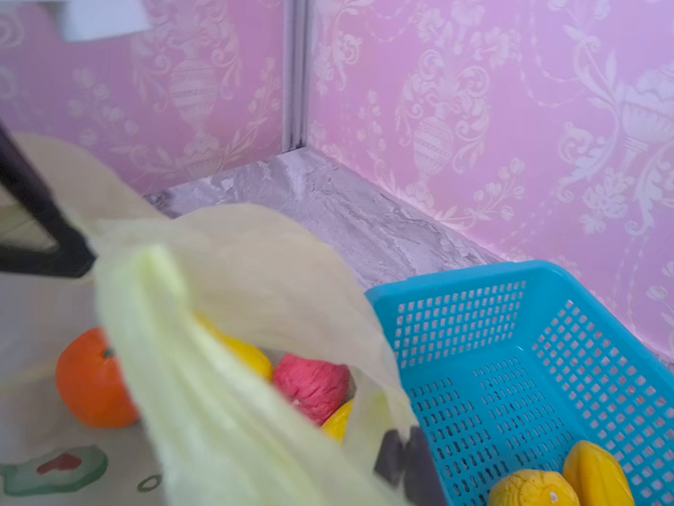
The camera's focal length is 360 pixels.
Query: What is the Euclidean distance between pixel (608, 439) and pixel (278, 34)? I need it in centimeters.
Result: 77.1
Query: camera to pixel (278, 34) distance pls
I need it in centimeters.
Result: 69.6
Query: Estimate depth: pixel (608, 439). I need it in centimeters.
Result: 33.0
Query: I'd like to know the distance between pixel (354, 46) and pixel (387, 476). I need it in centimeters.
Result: 69.4
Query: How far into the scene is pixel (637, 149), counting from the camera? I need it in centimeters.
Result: 39.7
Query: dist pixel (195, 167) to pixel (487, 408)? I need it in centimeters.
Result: 62.0
